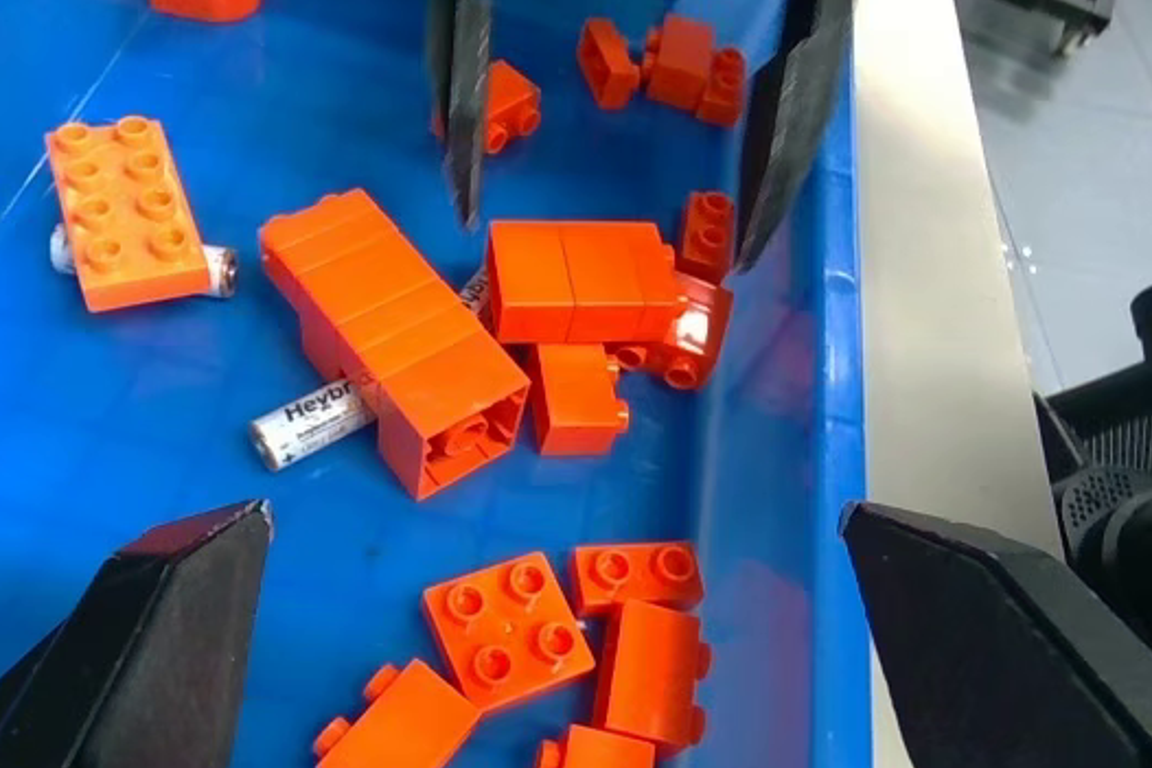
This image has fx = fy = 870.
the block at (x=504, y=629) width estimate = 0.029 m.
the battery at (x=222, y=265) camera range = 0.217 m.
